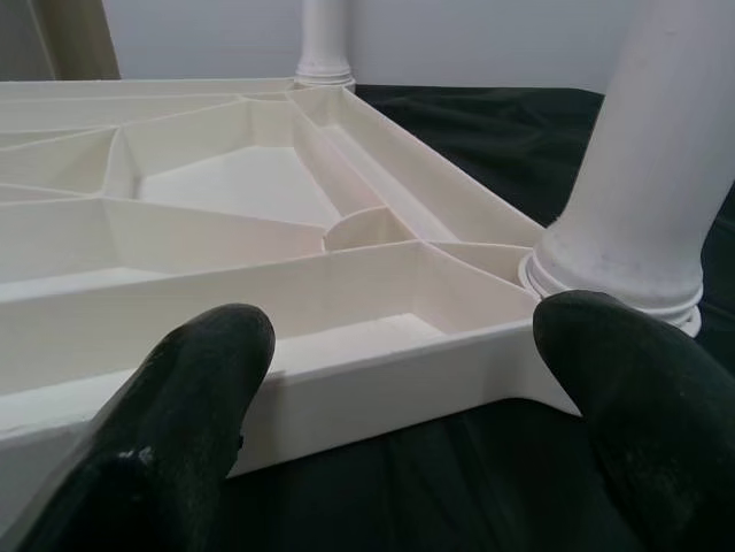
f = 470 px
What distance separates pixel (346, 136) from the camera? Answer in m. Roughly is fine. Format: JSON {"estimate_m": 0.37}
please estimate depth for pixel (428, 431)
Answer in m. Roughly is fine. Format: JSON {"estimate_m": 0.14}
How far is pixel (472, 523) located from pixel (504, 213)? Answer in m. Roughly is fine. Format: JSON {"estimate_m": 0.12}
